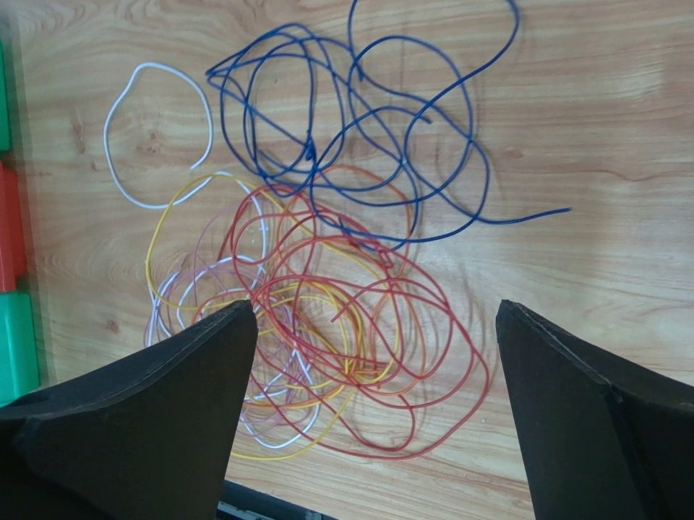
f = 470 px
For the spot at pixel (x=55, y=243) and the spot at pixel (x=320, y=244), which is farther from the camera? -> the spot at pixel (x=55, y=243)
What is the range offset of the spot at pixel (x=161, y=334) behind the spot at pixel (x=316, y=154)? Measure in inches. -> 3.9 inches
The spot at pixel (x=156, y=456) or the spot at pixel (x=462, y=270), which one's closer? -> the spot at pixel (x=156, y=456)
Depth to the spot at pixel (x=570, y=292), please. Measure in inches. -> 9.6 inches
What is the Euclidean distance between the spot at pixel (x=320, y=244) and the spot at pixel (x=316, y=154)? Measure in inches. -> 2.3 inches
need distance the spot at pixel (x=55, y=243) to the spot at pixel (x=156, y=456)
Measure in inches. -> 17.5 inches
